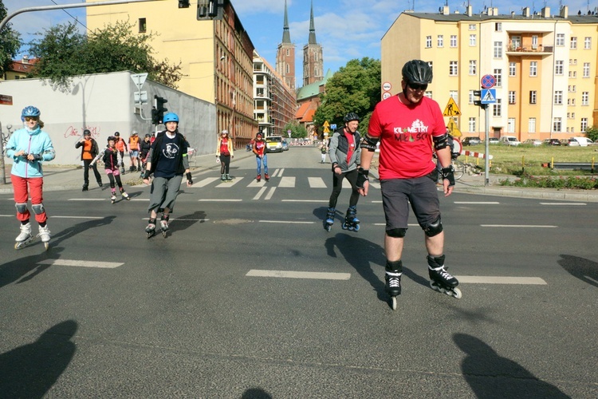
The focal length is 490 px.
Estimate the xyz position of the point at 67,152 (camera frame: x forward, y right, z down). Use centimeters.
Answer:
(2820, -1327, -272)

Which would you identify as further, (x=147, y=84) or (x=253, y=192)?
(x=147, y=84)

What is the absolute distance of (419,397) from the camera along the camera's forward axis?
8.81 ft

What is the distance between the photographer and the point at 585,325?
3777mm

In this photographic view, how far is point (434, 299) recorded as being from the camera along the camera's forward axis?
4477 millimetres

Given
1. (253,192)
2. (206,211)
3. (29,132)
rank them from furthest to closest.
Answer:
1. (253,192)
2. (206,211)
3. (29,132)

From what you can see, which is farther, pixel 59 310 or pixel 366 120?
pixel 366 120

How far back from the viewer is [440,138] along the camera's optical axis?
448 cm

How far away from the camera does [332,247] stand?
22.7 ft

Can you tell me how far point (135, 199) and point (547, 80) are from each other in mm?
65419

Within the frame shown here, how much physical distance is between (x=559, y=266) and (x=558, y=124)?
68889 millimetres

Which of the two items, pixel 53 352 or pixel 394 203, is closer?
pixel 53 352

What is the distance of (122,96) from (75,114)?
10.2ft

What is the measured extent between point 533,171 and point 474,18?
4900 cm

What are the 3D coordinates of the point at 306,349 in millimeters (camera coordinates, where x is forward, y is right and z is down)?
(3322, 51, 1014)

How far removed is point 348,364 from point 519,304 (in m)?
2.02

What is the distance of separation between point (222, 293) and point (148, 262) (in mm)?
1794

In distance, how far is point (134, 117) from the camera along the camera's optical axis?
1093 inches

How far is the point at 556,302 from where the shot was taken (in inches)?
172

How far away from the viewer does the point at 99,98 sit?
91.2ft

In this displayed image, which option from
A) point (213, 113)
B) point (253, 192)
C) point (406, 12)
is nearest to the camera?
point (253, 192)

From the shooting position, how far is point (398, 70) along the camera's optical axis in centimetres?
6581

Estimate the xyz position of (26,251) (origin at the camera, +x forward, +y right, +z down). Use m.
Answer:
(6.71, -3.71, 0.71)
